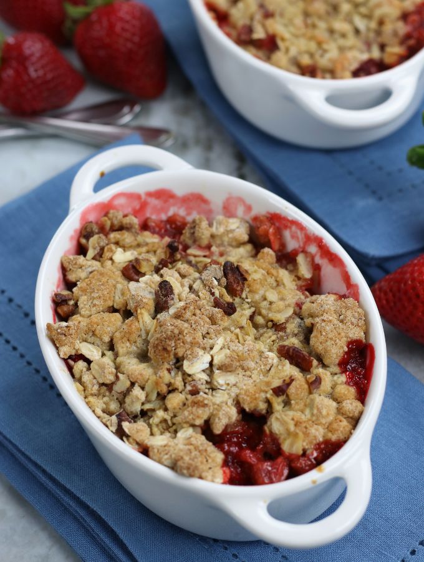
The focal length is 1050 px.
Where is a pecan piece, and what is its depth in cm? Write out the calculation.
Position in the image: (234, 279)
Endpoints: (228, 261), (239, 296)
Apparent span = √((239 − 228)² + (296 − 261)²) = 37 px
Actual span ≈ 1.3 cm
Distance from the camera = focal length × actual span / apparent span = 1050 × 1.3 / 37 = 36.9 cm
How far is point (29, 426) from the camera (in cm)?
41.4
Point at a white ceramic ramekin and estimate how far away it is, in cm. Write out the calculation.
Position in the image: (194, 492)
Endpoints: (128, 148), (297, 545)
Apparent span = √((297 − 128)² + (545 − 148)²) = 431 px
Actual span ≈ 14.8 cm
Distance from the camera = focal length × actual span / apparent span = 1050 × 14.8 / 431 = 36.1 cm
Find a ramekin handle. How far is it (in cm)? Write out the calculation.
Position in the image: (308, 531)
Endpoints: (245, 528), (369, 496)
Apparent span = √((369 − 245)² + (528 − 496)²) = 128 px
Actual span ≈ 4.0 cm
Distance from the camera = focal length × actual span / apparent span = 1050 × 4.0 / 128 = 32.8 cm
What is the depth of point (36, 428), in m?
0.414
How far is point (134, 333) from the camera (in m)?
0.374
